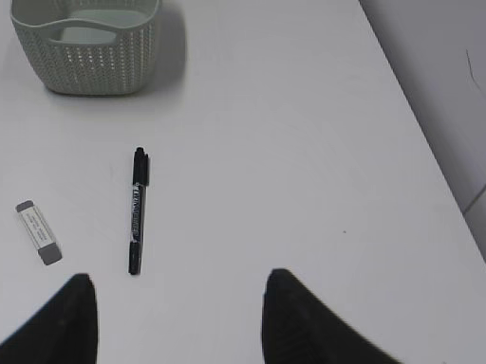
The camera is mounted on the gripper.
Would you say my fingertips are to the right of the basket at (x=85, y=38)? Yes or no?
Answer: yes
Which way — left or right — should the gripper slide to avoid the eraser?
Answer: right
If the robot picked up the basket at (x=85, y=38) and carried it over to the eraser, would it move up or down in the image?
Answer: down
